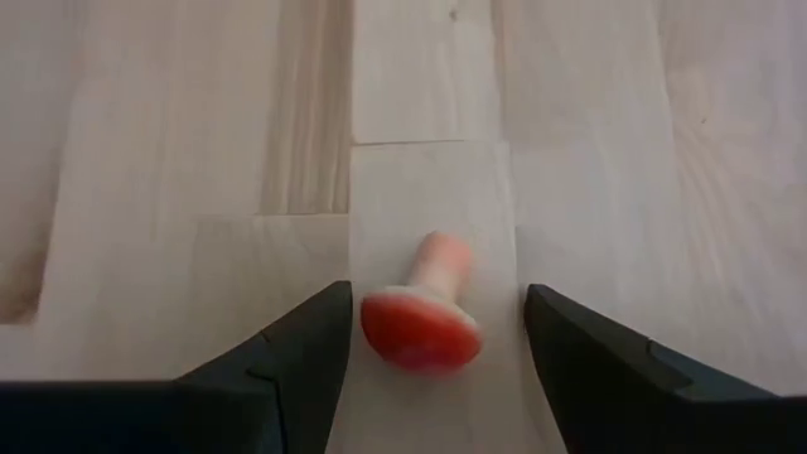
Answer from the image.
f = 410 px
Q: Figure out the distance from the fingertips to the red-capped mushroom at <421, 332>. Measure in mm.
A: 23 millimeters
